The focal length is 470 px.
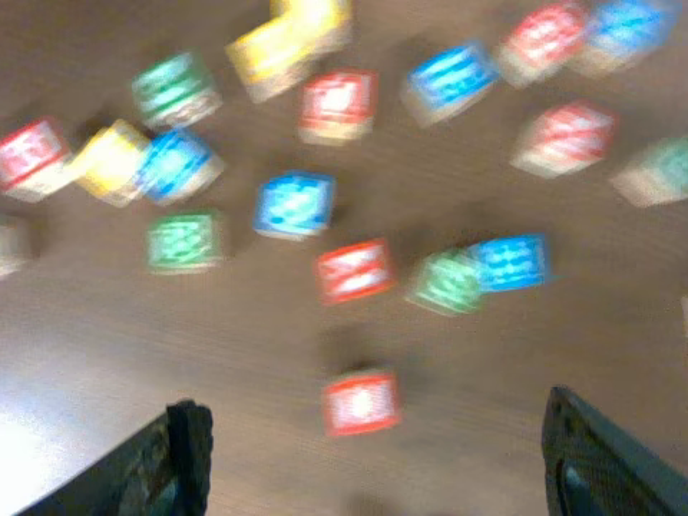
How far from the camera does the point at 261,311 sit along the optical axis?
0.316m

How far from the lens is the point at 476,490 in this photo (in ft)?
0.987

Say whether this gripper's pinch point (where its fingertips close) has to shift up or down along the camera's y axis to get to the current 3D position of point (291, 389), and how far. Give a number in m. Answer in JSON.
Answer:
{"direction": "down", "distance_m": 0.053}

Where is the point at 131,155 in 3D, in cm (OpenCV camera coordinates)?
(-13.4, -6.5, 29.8)

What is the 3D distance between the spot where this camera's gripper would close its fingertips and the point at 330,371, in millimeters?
220

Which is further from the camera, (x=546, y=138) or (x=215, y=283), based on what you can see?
(x=215, y=283)

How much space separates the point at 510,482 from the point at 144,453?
29.6 centimetres

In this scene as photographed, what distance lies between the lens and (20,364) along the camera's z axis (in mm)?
318

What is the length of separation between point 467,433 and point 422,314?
0.084m

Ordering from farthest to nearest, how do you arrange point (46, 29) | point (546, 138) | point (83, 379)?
point (46, 29), point (83, 379), point (546, 138)

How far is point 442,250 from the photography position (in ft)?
1.033

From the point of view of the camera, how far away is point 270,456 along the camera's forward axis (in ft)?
1.009

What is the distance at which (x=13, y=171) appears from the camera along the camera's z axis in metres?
0.300

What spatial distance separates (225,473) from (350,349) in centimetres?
22.8

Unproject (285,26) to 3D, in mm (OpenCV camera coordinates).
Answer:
(-37, -149, 300)

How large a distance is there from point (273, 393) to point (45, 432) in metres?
0.154

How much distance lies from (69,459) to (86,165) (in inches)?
7.60

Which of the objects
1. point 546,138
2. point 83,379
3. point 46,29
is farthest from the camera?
point 46,29

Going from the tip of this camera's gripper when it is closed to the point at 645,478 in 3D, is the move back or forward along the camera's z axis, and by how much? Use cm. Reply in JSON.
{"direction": "back", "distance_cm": 3.8}

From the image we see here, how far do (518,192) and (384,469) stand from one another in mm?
207

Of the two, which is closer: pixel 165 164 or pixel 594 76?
pixel 165 164

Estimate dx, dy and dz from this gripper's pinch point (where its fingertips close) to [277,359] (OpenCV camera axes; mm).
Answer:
(-47, 34, 218)

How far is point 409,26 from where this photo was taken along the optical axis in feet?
1.081

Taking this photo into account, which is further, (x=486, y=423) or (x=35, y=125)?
(x=35, y=125)

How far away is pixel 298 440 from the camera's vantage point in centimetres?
30.8

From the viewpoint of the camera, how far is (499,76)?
324 mm

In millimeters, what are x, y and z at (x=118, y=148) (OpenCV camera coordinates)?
(-142, -69, 298)
